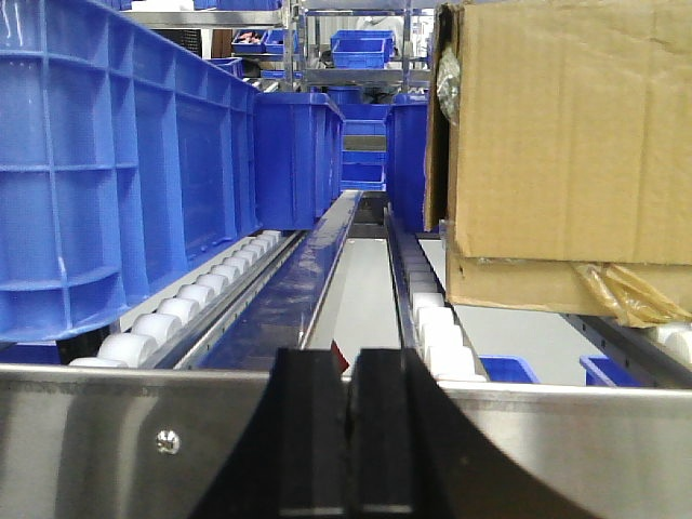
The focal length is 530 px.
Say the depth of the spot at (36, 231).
9.8 inches
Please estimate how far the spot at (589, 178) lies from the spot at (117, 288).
10.8 inches
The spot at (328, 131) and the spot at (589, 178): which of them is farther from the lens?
the spot at (328, 131)
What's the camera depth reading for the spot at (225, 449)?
8.0 inches
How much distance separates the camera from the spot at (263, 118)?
25.6 inches
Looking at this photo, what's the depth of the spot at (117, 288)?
11.3 inches
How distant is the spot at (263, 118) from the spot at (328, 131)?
5.0 inches
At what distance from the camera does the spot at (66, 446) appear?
7.4 inches
